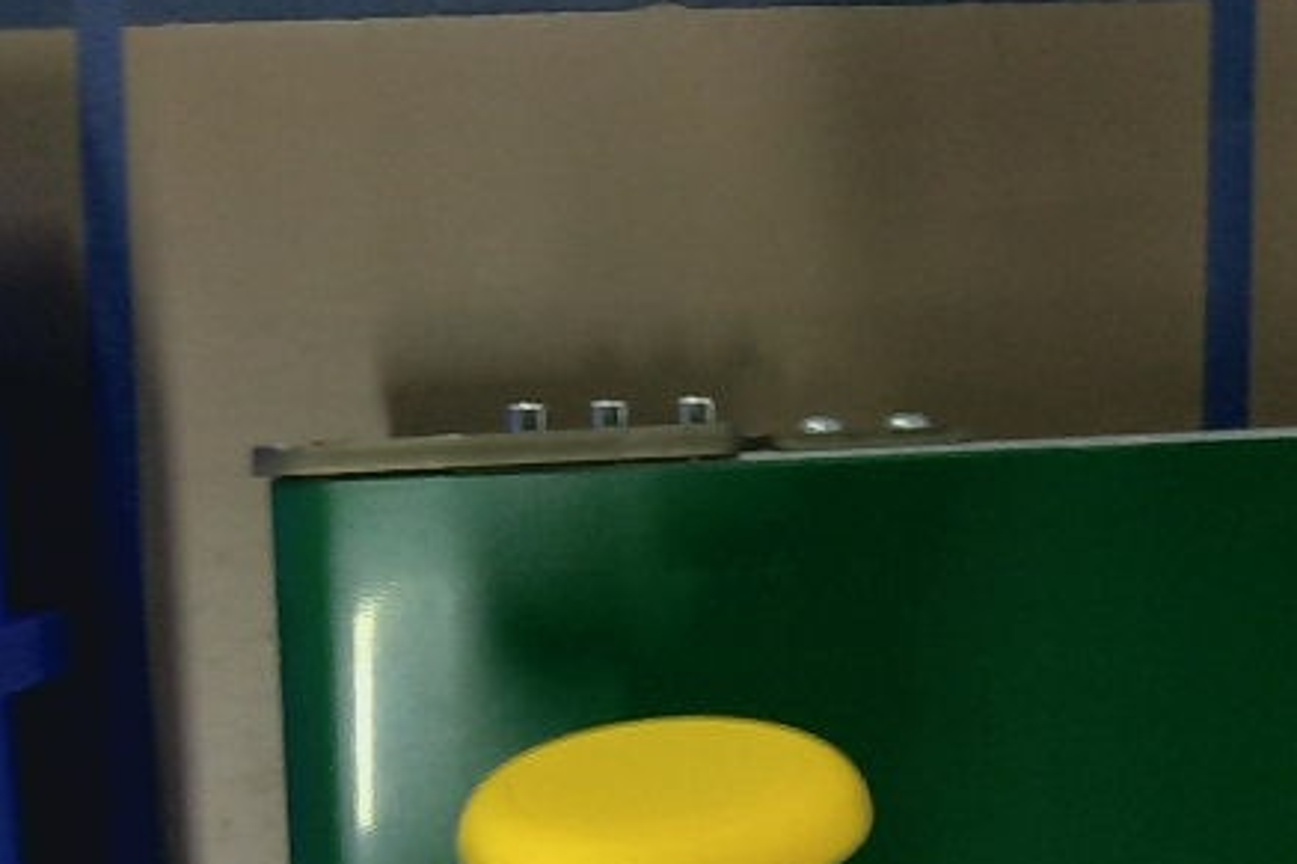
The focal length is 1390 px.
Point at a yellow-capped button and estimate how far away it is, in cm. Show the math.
Pixel: (663, 832)
Edges: (462, 855), (872, 809)
Span in the image = √((872 − 462)² + (855 − 809)²) = 413 px
Physical span ≈ 4.5 cm
Depth = focal length × physical span ÷ span in the image = 1390 × 4.5 ÷ 413 = 15.1 cm
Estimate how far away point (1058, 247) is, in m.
0.304
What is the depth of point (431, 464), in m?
0.243
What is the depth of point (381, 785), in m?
0.245
